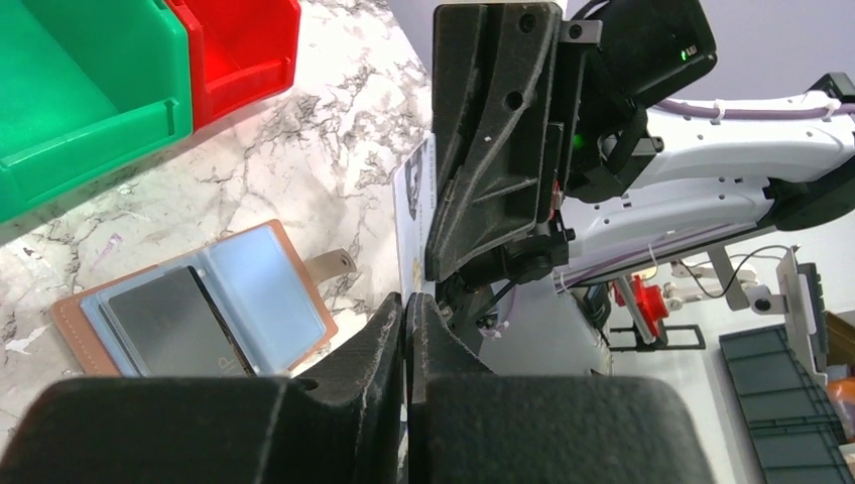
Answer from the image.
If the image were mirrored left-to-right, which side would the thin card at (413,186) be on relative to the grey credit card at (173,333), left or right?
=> left
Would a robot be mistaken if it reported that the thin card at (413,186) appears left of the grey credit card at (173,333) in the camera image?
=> yes
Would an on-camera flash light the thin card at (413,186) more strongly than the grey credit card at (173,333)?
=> yes
